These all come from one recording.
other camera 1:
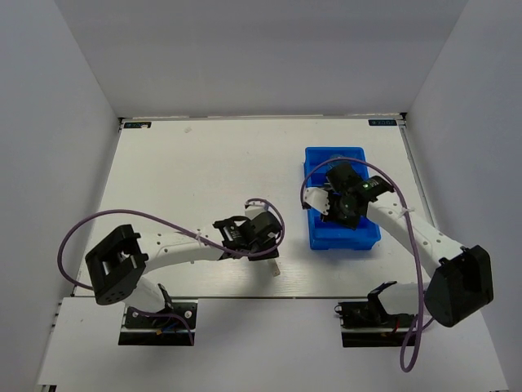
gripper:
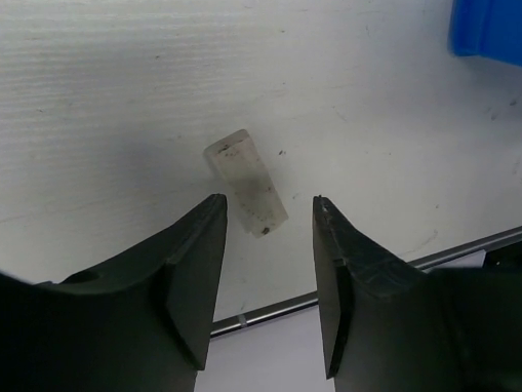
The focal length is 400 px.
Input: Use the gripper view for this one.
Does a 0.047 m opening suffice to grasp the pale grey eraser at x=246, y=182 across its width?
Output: yes
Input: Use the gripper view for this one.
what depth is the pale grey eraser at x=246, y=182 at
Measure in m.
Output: 0.191
